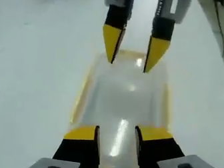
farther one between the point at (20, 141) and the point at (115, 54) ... The point at (20, 141).
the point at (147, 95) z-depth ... 249 millimeters.
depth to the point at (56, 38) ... 326 millimeters.
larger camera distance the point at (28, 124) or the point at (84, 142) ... The point at (28, 124).
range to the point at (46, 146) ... 195 millimeters.
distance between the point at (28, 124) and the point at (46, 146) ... 51 millimeters.
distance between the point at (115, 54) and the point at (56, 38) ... 230 millimeters.
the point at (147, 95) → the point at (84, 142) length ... 183 millimeters.
